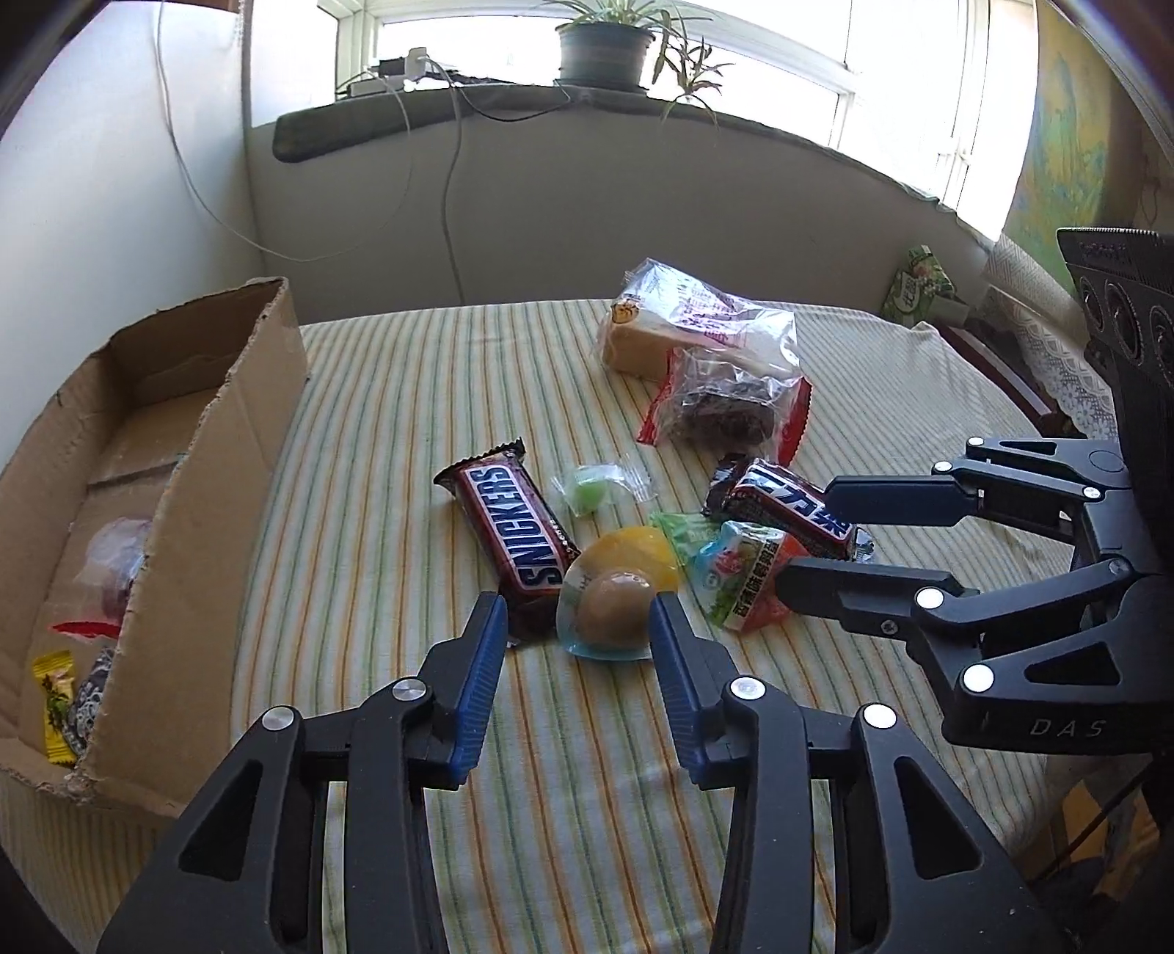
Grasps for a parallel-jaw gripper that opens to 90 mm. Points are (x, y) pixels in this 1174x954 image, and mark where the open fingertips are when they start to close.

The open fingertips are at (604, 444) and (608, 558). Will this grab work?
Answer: No

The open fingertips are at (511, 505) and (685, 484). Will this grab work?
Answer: No

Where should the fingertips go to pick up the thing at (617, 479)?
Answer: [[598, 456], [613, 534]]

